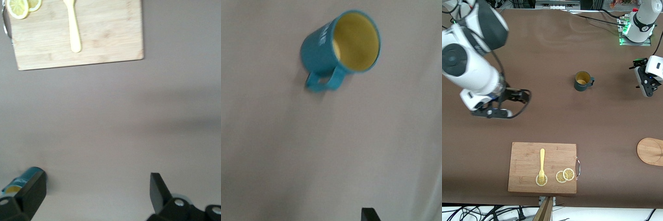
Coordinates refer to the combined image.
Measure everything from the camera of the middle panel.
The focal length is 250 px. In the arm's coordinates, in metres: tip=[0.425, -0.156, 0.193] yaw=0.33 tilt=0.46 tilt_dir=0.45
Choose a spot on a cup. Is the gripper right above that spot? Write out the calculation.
Cup: at (341, 49)
Going straight down, the gripper lands at: (232, 159)
Offset right in the image: about 0.165 m
Offset up in the image: about 0.158 m
Image right, in the arm's axes = (cos(yaw), sin(yaw)) = (cos(0.33), sin(0.33)) = (0.946, 0.324)
Image up, in the arm's axes = (-sin(yaw), cos(yaw)) = (-0.324, 0.946)
Move = offset right * image right + offset up * image up = 0.165 * (0.946, 0.324) + 0.158 * (-0.324, 0.946) = (0.105, 0.203) m
New position = tip + move = (0.425, -0.156) + (0.105, 0.203) = (0.530, 0.047) m
Length of the move = sqrt(0.105^2 + 0.203^2) = 0.229 m
Lined up (within 0.02 m)? 0.229 >= 0.02, so no
